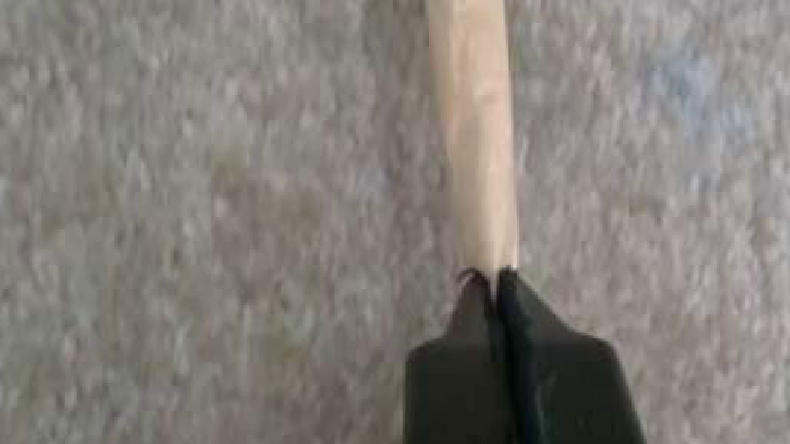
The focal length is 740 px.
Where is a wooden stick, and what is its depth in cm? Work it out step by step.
Location: (467, 55)
Endpoints: (427, 30), (507, 23)
Span in pixels = √((507 - 427)² + (30 - 23)²) = 80 px
Real span ≈ 1.7 cm
Depth = focal length × real span / span in pixels = 740 × 1.7 / 80 = 15.7 cm
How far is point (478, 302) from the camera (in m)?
0.131
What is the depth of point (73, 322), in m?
0.132
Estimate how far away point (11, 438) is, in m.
0.124
